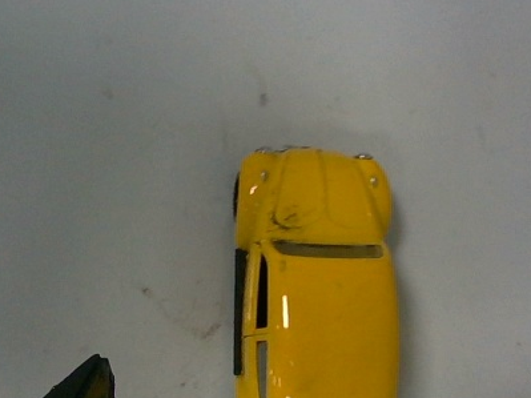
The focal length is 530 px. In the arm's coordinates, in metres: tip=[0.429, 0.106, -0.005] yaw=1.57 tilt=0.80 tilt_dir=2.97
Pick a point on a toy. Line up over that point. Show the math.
Toy: pixel (317, 306)
Going straight down, the gripper lands at: (267, 364)
Gap right in the image ≈ 0.012 m
Gap up in the image ≈ 0.014 m
Image right, in the arm's axes = (cos(yaw), sin(yaw)) = (cos(1.57), sin(1.57)) = (0.001, 1.000)
Image up, in the arm's axes = (-sin(yaw), cos(yaw)) = (-1.000, 0.001)
Move = gap right × image right + gap up × image up = 0.012 × (0.001, 1.000) + 0.014 × (-1.000, 0.001) = (-0.014, 0.012) m
Goal = tip + move = (0.429, 0.106) + (-0.014, 0.012) = (0.415, 0.118) m
Length of the move = √((-0.014)² + 0.012²) = 0.018 m
Lined up to begin with (within 0.02 m)? 0.018 < 0.02, so yes
